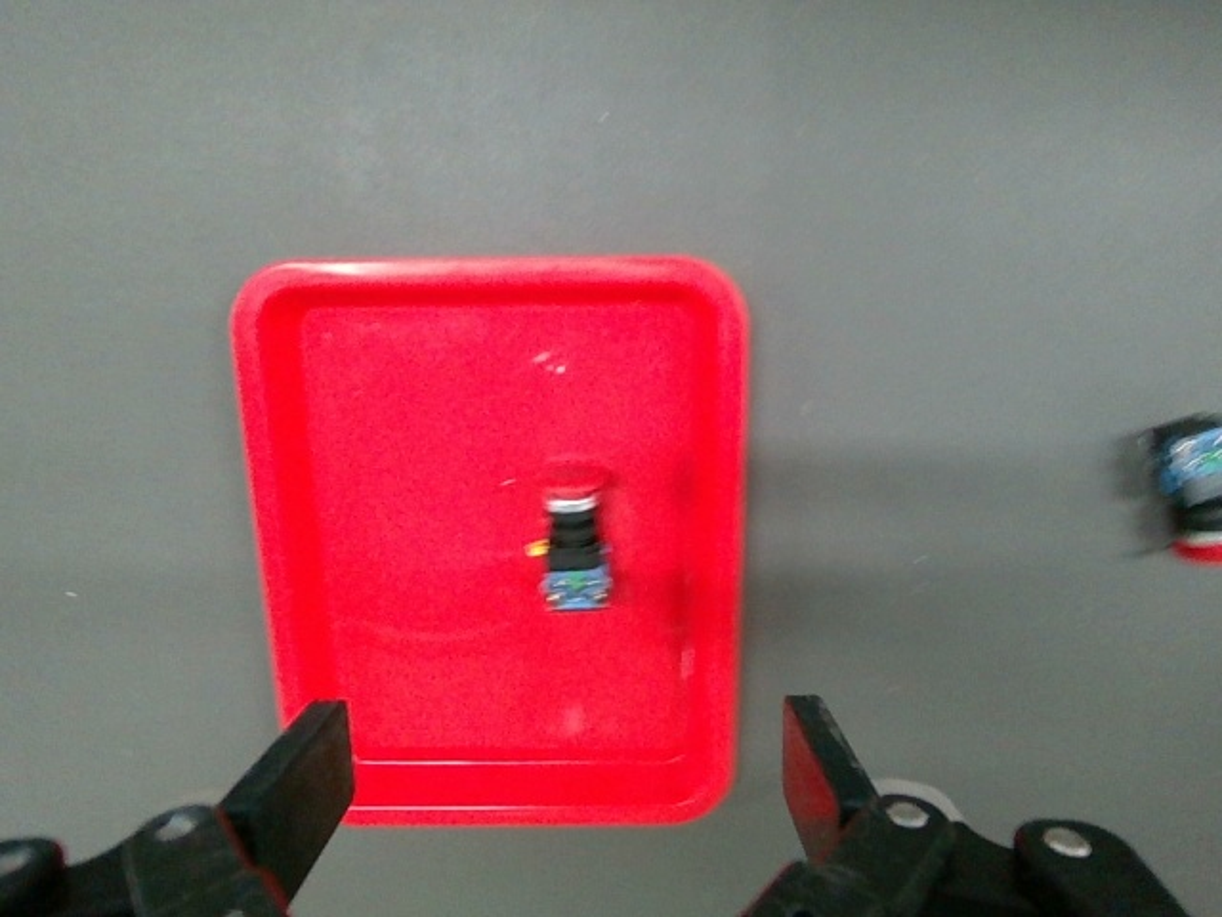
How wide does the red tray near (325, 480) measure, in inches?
10.5 inches.

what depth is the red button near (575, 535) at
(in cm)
40.5 centimetres.

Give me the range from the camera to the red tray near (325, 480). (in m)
0.422 metres.

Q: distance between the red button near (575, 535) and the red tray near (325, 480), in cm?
14.8 centimetres.

